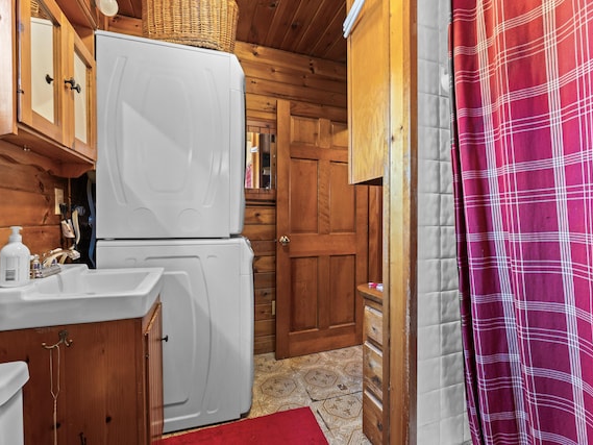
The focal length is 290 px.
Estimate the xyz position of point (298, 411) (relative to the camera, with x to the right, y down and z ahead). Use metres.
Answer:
(0.01, 1.13, 1.73)

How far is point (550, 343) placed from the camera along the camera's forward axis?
0.68 m

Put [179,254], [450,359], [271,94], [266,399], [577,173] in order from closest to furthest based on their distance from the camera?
[577,173] < [450,359] < [179,254] < [266,399] < [271,94]

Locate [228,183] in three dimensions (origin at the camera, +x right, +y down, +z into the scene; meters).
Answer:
(-0.37, -0.21, 1.59)

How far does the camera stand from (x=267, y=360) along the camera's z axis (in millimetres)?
2351

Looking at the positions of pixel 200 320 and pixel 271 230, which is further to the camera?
pixel 271 230

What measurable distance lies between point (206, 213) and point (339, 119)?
5.32ft

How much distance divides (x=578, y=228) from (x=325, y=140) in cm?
210

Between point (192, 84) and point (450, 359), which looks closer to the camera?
point (450, 359)

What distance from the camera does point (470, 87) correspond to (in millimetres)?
806

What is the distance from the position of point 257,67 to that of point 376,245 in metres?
1.87

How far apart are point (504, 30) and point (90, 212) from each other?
1.87 metres

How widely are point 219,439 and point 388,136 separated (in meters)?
1.68

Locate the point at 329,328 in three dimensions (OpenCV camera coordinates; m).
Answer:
(0.30, 0.94, 2.55)

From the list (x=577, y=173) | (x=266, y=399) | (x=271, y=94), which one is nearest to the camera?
(x=577, y=173)

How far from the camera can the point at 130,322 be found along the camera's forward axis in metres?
0.97

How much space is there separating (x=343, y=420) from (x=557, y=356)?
1.31m

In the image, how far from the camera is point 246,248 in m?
1.63

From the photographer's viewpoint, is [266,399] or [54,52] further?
[266,399]

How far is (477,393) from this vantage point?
0.82 meters

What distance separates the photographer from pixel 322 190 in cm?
252

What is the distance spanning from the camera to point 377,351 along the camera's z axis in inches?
52.5

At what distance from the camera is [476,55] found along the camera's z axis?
0.80m
